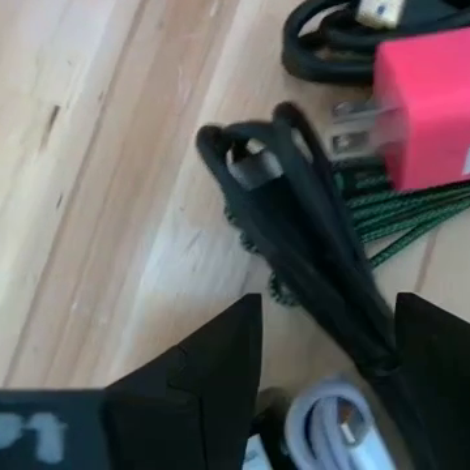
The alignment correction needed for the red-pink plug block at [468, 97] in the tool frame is 3 centimetres to the right and 5 centimetres up.
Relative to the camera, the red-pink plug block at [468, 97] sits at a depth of 10 centimetres.
